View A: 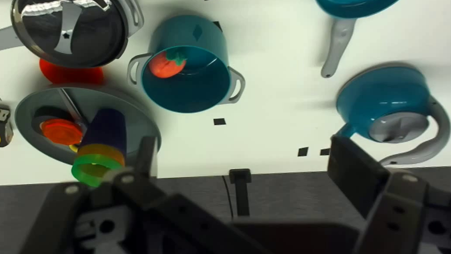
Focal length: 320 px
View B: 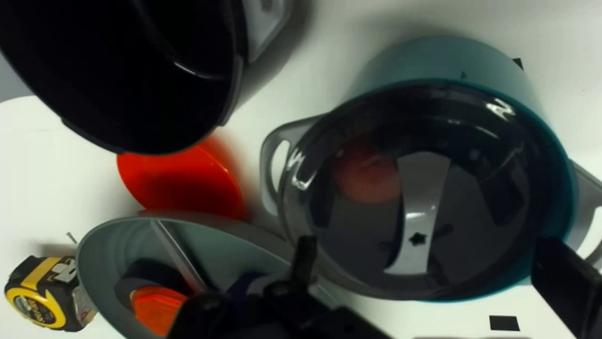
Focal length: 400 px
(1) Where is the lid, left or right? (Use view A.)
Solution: Left.
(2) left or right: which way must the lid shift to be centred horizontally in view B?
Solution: Left.
